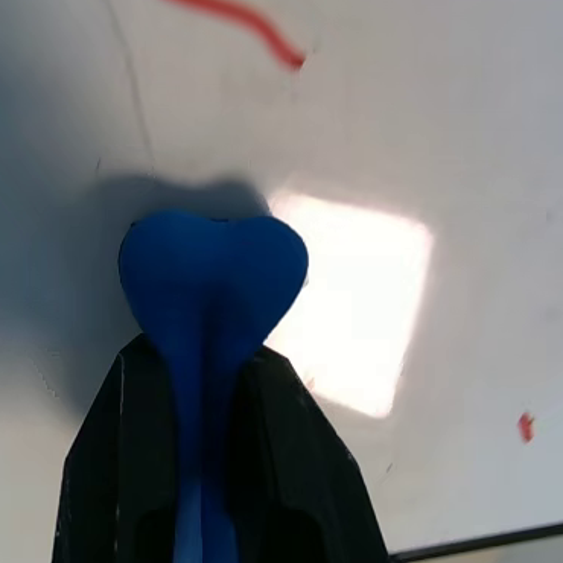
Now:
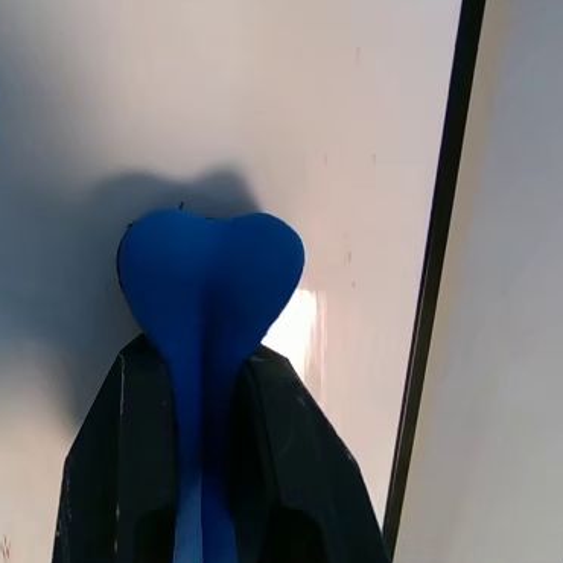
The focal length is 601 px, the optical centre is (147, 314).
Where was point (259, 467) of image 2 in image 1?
on the gripper
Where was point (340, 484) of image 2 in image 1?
on the gripper
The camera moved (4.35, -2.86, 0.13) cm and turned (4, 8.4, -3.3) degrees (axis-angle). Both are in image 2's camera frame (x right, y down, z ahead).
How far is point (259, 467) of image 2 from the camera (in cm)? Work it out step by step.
Match in image 1: it moves with the camera, so can't triangulate
Depth by eye ≈ 8.6 cm
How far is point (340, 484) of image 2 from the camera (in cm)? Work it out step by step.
Match in image 1: it moves with the camera, so can't triangulate
Depth by eye ≈ 8.1 cm
